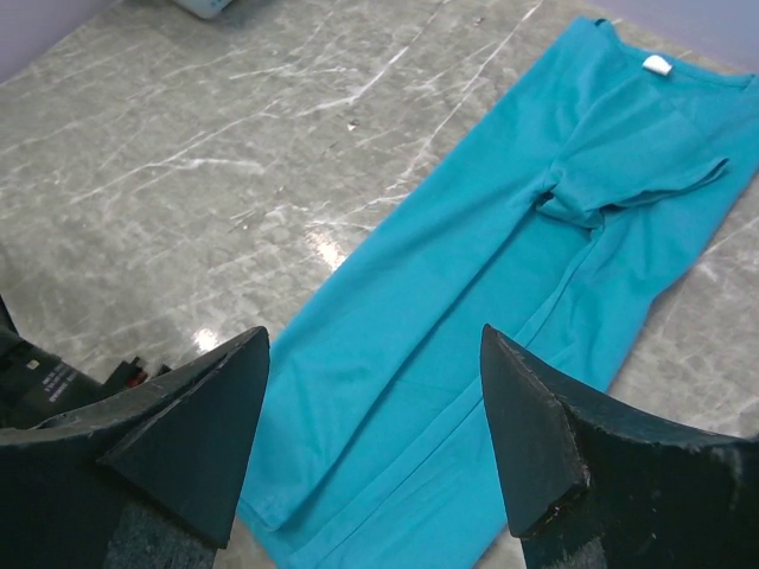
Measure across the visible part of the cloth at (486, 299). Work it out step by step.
Real size ≈ 23.6 cm
Opposite edges: (384, 223), (605, 387)
Apparent size = √((605 - 384)² + (387 - 223)²) = 275 px
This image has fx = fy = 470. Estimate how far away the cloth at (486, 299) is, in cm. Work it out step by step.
Depth = focal length · real size / apparent size = 470 · 23.6 / 275 = 40.3 cm
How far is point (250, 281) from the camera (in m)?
0.460
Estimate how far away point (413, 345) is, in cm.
39.6
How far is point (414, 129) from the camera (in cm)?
49.4
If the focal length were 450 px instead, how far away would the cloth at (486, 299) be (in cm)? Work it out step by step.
Depth = focal length · real size / apparent size = 450 · 23.6 / 275 = 38.6 cm
